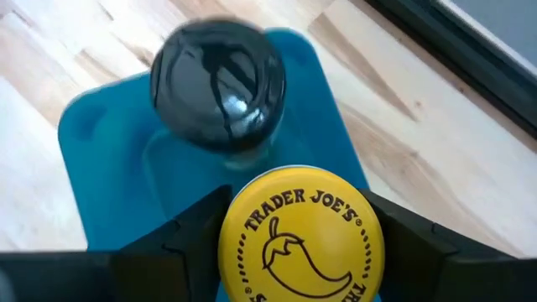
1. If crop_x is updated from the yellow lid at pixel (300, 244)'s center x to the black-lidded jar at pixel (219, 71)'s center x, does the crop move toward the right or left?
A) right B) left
B
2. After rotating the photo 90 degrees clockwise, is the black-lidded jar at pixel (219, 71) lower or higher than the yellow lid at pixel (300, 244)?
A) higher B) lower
A
